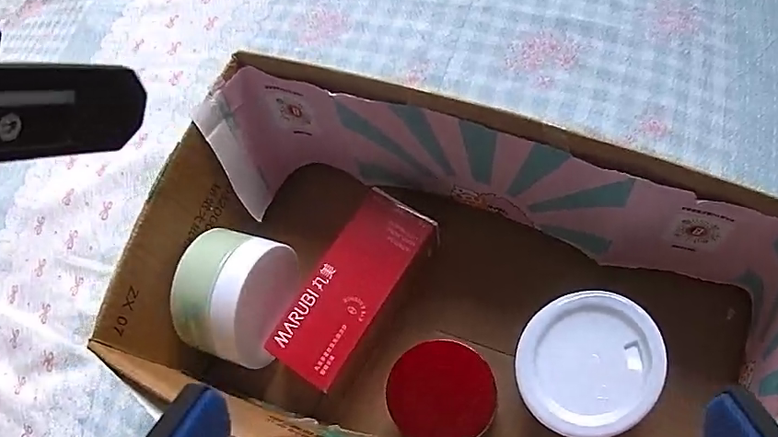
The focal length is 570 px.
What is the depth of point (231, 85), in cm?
27.6
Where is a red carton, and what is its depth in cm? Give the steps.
Position in the image: (325, 324)
Opposite edges: (293, 371), (407, 207)
Apparent span = √((407 - 293)² + (371 - 207)²) = 200 px
Physical span ≈ 10.3 cm
Depth = focal length × physical span / apparent span = 570 × 10.3 / 200 = 29.4 cm
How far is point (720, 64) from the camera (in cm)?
36.3
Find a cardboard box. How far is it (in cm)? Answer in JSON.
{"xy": [540, 212], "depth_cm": 30.0}
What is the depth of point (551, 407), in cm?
24.2
